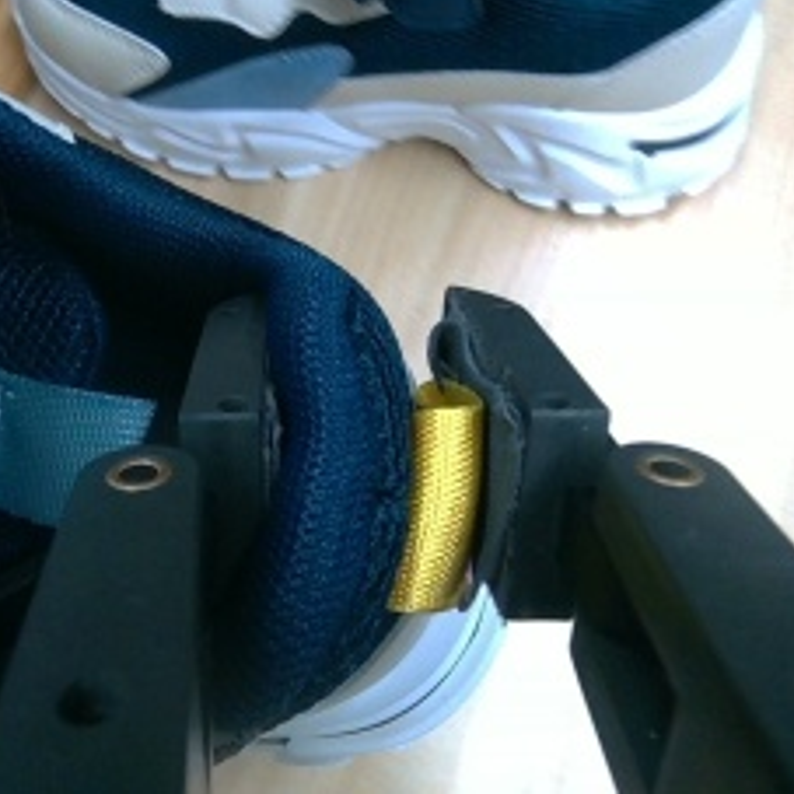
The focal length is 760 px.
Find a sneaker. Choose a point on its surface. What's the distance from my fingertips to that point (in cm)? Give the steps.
Where the fingertips would meet: at (345, 341), depth ≈ 10.8 cm
Sneaker: at (253, 64), depth ≈ 20.2 cm
Ahead = object depth - fingertip depth = 20.2 - 10.8 = 9.4 cm
Right of the fingertips ≈ -2.0 cm
Down from the fingertips ≈ -7.8 cm
Straight-line distance = √(ahead² + right² + down²) = √(9.4² + (-2.0)² + (-7.8)²) = 12.4 cm
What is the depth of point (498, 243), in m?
0.237
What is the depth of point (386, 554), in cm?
8.6
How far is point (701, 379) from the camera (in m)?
0.226
